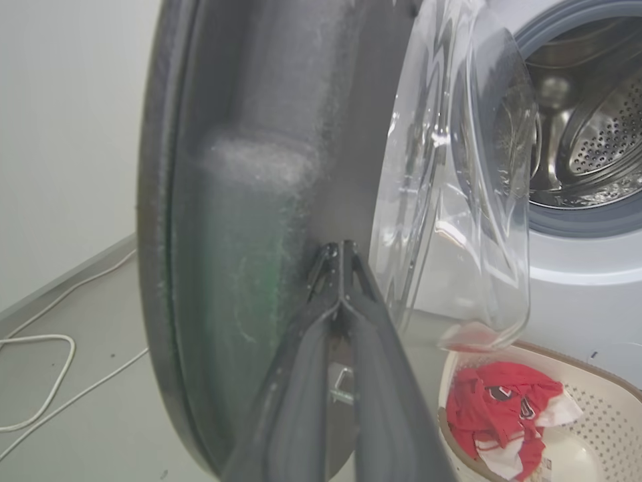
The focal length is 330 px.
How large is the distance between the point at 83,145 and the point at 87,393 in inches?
21.25

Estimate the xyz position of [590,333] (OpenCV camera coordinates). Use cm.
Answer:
(49.2, 17.0, 55.6)

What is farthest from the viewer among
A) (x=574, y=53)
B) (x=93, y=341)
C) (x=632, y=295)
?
(x=93, y=341)

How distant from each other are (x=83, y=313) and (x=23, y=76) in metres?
0.54

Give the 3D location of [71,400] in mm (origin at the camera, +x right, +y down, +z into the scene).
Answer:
(-485, 311, 665)

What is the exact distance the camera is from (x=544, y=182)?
0.81 m

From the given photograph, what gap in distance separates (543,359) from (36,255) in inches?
42.13

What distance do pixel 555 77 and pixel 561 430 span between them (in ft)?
2.40

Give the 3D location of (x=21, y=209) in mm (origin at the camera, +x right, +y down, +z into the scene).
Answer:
(-639, -66, 725)

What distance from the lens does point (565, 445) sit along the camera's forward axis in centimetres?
53.0

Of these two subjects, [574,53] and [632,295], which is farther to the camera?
[574,53]

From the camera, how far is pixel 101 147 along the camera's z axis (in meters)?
0.82

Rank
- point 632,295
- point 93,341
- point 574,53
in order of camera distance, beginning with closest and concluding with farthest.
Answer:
point 632,295, point 574,53, point 93,341

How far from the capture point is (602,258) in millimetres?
495

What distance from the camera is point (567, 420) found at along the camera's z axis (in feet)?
1.64

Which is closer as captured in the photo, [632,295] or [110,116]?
[632,295]

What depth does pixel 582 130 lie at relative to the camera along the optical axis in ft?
2.35

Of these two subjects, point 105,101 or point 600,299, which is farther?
point 105,101

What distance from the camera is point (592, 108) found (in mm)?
684

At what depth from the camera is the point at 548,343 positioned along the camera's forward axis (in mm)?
606

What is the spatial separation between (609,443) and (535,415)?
132 mm

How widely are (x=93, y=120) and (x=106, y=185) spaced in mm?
160

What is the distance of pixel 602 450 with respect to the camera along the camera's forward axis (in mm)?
490
